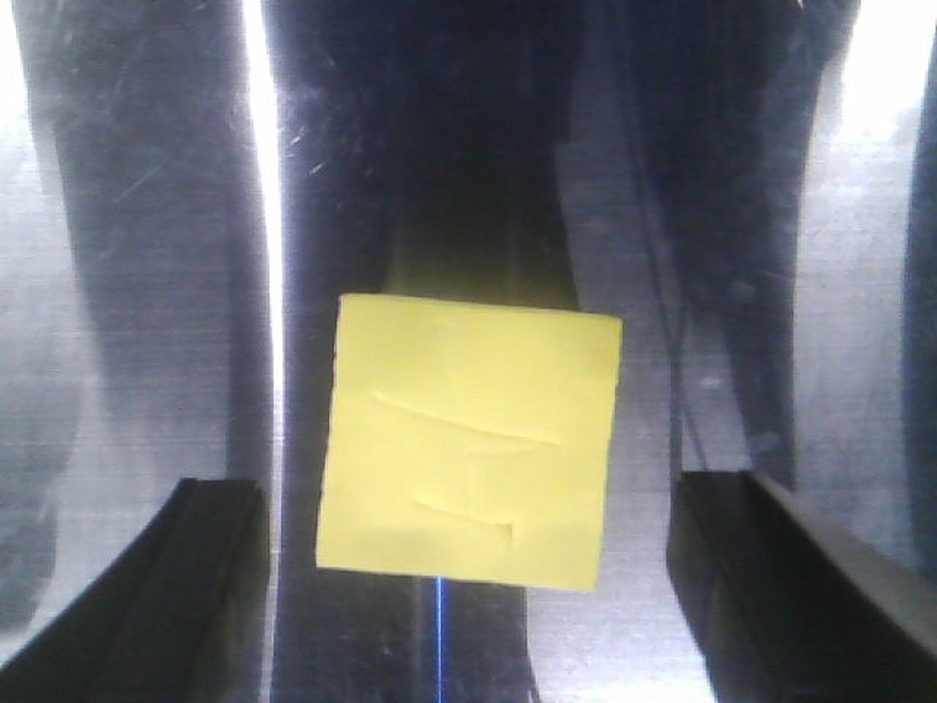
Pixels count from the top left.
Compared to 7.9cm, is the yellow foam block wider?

No.

